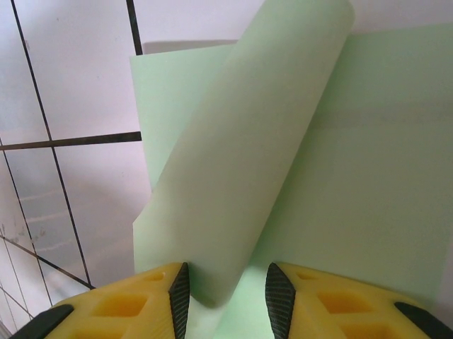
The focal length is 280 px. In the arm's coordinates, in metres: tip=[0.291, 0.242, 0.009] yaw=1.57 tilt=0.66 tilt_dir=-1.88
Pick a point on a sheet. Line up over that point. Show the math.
Sheet: at (241, 162)
Where the gripper would land: (239, 269)
Error right in the image ≈ 0.002 m
Error up in the image ≈ 0.038 m
Image right, in the arm's axes = (cos(yaw), sin(yaw)) = (cos(1.57), sin(1.57)) = (0.001, 1.000)
Image up, in the arm's axes = (-sin(yaw), cos(yaw)) = (-1.000, 0.001)
Move = error right × image right + error up × image up = 0.002 × (0.001, 1.000) + 0.038 × (-1.000, 0.001) = (-0.038, 0.002) m
New position = tip + move = (0.291, 0.242) + (-0.038, 0.002) = (0.253, 0.244) m
Length of the move = √((-0.038)² + 0.002²) = 0.038 m
Lined up to begin with (within 0.02 m)? 0.038 ≥ 0.02, so no
